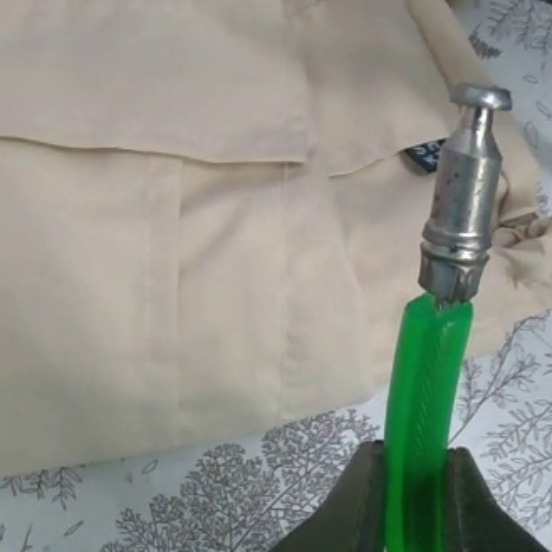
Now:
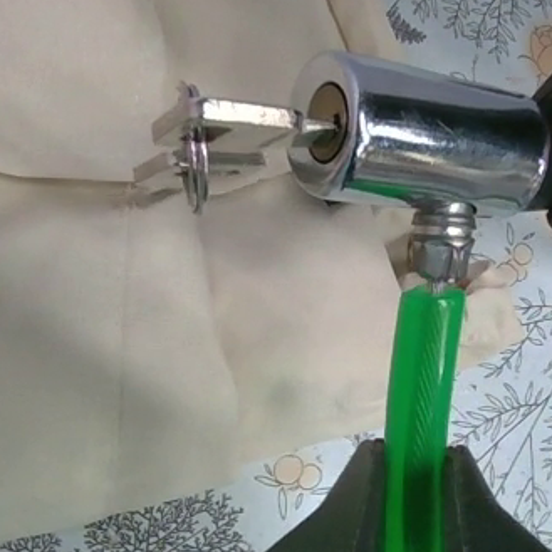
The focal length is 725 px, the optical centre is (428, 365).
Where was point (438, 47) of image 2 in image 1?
[512, 58]
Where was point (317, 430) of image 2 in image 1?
hidden
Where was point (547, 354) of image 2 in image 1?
out of view
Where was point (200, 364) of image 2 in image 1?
[340, 287]
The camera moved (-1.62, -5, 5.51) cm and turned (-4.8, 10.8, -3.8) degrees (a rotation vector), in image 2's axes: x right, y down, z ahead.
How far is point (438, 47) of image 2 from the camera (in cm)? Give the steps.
In image 1: (512, 58)
Lens distortion: small
With the camera's turn undone = (512, 58) rotated by (4.8, -10.8, 3.8) degrees = (398, -12)
Disparity in y = -12 - 47 = -59 px
Pixels from centre = -12 - 365 = -377 px
Depth = (focal length · move down - pixels from centre · move ahead) / disparity = (725 · (-5) - (-377) · 5.51) / (-59) = (-3625 - (-2077.27)) / (-59) = -1547.73 / (-59) = 26.2 cm
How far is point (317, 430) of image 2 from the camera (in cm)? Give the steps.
In image 1: hidden, so can't triangulate
Depth ≈ 21.7 cm
